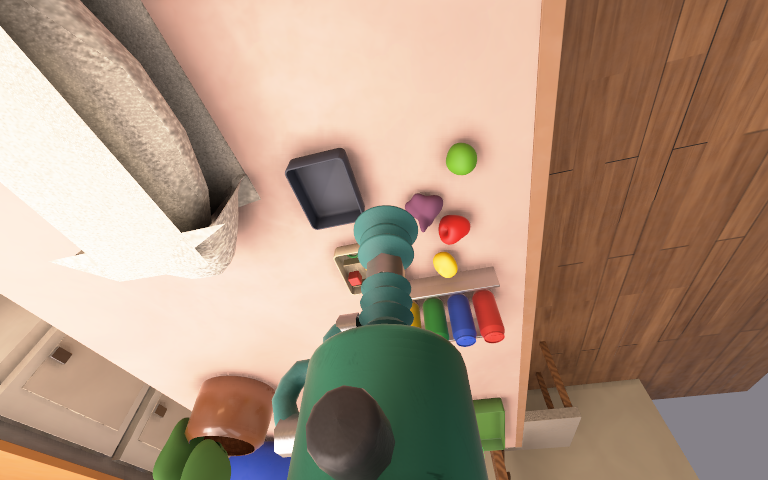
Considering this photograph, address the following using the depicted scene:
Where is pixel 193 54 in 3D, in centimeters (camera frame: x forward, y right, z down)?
(44.2, -26.0, -25.4)

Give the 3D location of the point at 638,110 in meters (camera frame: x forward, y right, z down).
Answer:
(1.243, 0.978, -0.498)

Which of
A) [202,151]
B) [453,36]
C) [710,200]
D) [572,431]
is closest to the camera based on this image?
[453,36]

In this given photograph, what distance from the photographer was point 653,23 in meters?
1.056

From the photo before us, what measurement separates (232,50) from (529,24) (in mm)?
395

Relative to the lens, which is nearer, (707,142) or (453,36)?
(453,36)

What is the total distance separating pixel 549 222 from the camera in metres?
1.607

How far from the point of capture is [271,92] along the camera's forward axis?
475 mm

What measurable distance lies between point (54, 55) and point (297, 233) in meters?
0.402

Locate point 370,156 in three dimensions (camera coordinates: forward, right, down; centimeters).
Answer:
(54.3, -2.3, -14.0)

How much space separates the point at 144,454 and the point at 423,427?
94.46 inches

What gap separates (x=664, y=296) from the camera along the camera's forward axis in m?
1.994

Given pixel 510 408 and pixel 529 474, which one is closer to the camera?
pixel 510 408

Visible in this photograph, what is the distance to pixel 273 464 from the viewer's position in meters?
1.345

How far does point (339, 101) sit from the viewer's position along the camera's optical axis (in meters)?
0.483

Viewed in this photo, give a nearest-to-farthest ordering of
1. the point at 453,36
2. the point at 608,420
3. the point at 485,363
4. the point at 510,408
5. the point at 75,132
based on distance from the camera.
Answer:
the point at 75,132 → the point at 453,36 → the point at 485,363 → the point at 510,408 → the point at 608,420

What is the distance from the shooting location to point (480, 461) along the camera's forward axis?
0.197 ft

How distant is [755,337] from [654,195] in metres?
1.838

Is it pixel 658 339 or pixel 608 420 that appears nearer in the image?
pixel 658 339

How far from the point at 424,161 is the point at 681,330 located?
2724 millimetres

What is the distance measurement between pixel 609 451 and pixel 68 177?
3.339 metres

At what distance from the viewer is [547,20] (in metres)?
0.415

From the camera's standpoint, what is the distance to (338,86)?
0.469m
